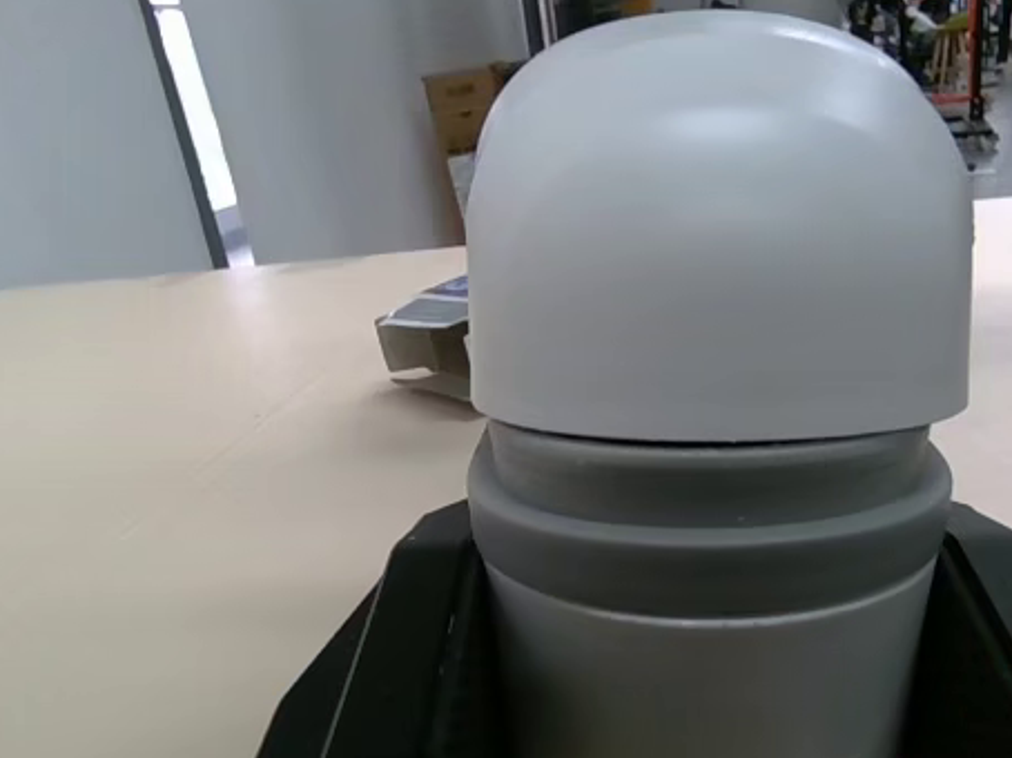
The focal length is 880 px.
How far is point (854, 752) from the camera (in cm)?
7.5
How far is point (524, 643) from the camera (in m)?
0.07
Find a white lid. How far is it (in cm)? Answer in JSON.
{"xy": [723, 210], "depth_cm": 6.2}
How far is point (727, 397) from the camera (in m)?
0.06
